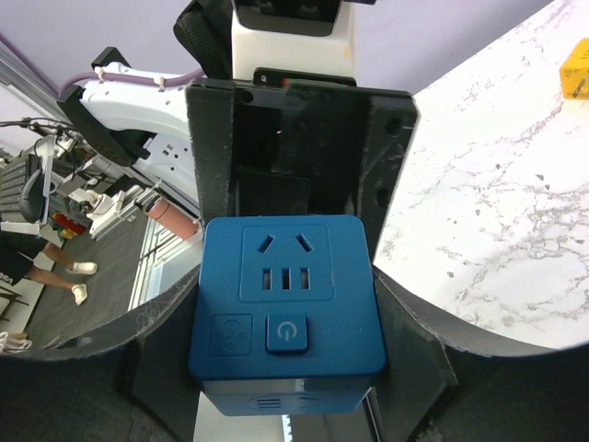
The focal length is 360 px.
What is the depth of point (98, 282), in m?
3.455
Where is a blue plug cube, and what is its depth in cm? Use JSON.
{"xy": [287, 335], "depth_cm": 10.5}
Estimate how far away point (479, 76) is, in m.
0.677
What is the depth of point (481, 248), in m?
0.487
